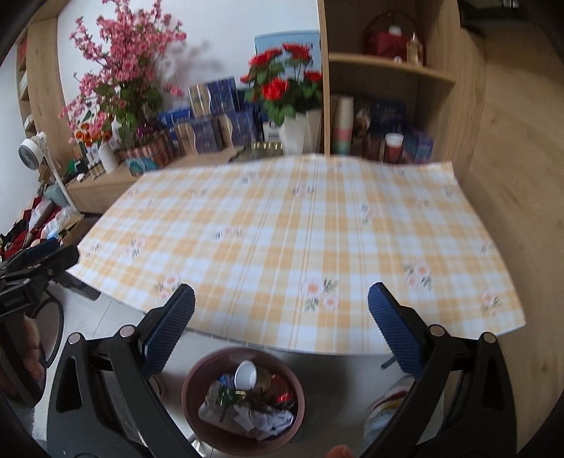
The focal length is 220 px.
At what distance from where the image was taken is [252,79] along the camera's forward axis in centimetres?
55.0

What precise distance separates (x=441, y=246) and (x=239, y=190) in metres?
0.528

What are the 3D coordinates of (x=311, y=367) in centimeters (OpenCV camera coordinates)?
(10.1, 50.1, 64.8)

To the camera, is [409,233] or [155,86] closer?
[409,233]

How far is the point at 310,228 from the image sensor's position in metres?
0.455

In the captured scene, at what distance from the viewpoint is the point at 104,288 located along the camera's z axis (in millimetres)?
359

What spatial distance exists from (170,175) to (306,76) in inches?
23.59

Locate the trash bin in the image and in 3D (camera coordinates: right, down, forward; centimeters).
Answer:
(243, 400), at (-8.9, 40.3, 37.6)

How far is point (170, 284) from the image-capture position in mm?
370

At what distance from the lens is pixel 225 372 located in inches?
17.36

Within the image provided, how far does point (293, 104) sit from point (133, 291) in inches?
25.15

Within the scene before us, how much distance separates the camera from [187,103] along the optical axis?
0.969m

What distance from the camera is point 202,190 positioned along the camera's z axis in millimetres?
615

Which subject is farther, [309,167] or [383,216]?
[309,167]

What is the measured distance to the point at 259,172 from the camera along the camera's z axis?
663mm

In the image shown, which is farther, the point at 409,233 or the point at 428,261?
the point at 409,233

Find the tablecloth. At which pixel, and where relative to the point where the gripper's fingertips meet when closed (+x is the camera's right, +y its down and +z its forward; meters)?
[300, 240], offset (0.034, -0.008, 0.303)

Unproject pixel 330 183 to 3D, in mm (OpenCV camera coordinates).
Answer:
(133, -117, 583)

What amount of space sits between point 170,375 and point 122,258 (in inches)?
21.41
